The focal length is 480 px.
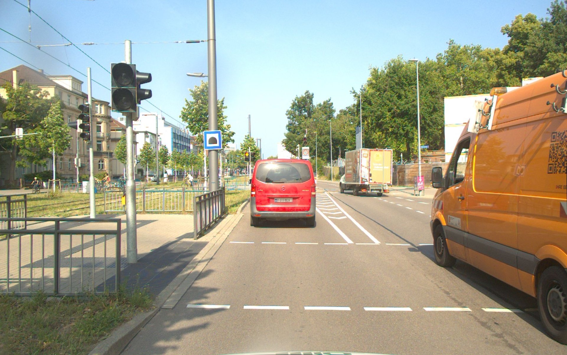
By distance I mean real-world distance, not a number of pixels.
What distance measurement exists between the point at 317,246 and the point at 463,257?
347cm

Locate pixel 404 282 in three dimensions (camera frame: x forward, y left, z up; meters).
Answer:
(6.86, -1.68, -1.48)

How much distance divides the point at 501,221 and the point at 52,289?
18.7 ft

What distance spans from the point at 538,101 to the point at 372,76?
218ft

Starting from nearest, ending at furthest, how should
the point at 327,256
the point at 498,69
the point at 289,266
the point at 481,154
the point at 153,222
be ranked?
the point at 481,154, the point at 289,266, the point at 327,256, the point at 153,222, the point at 498,69

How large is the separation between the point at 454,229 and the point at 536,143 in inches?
106

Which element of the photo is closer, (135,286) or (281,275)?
(135,286)

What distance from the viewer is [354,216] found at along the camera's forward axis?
1649cm

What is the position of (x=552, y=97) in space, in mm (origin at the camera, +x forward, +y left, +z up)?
(4926, -2728, 757)

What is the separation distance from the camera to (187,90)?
83.0 feet

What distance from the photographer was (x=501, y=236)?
5821 mm

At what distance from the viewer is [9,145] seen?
6282cm

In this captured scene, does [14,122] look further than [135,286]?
Yes

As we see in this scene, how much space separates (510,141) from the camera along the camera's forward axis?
572cm

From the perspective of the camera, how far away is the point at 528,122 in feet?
17.6

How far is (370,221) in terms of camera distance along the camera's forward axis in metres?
15.0

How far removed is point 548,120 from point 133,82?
5950mm

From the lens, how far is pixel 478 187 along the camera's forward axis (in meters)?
6.53

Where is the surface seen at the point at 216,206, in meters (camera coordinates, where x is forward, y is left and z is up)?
(14.72, 2.20, -0.93)

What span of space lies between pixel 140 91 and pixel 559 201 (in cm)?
635

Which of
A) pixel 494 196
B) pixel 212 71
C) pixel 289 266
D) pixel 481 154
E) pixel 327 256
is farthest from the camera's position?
pixel 212 71

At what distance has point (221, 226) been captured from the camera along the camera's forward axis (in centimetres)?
1353
